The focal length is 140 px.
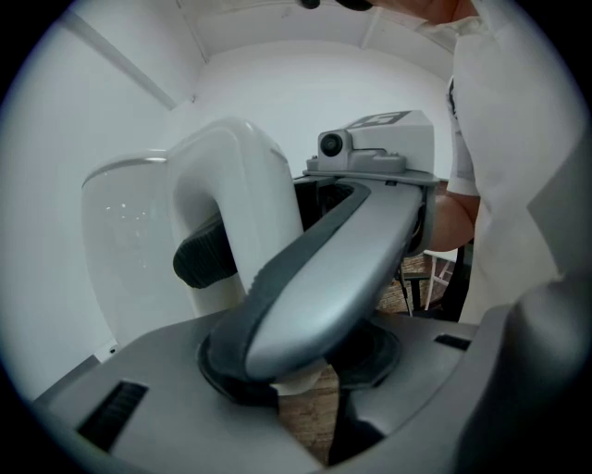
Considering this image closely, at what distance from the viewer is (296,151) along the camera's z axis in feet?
2.779

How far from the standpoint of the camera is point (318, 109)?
817 mm

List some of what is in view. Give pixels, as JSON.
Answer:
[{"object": "arched handle", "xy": [230, 195]}]

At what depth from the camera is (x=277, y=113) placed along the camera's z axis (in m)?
0.817

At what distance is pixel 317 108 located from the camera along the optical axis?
2.678ft

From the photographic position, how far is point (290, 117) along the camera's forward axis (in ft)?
2.694

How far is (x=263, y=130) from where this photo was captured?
82.8cm
